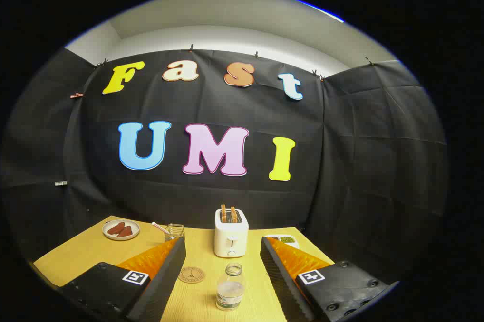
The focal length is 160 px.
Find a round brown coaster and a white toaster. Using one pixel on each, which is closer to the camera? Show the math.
Round brown coaster: at (191, 274), depth ~ 38.1 cm
White toaster: at (230, 232), depth ~ 49.5 cm
Comparison: 38.1 < 49.5
Closer to the camera: round brown coaster
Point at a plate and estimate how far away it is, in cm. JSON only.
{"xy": [121, 230], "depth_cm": 58.3}
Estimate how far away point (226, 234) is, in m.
0.495
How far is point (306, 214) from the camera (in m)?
0.932
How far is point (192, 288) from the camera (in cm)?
31.8
